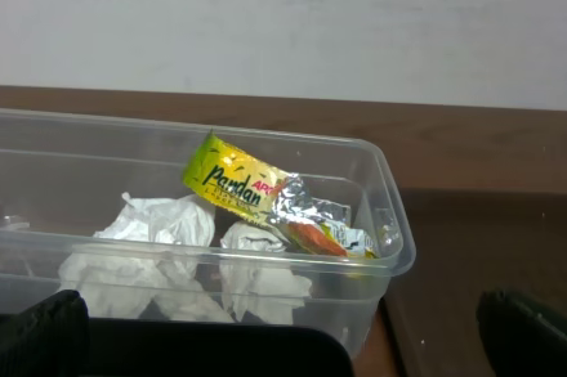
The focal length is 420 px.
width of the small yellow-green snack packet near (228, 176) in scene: 0.064 meters
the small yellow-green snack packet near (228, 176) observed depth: 0.298 meters
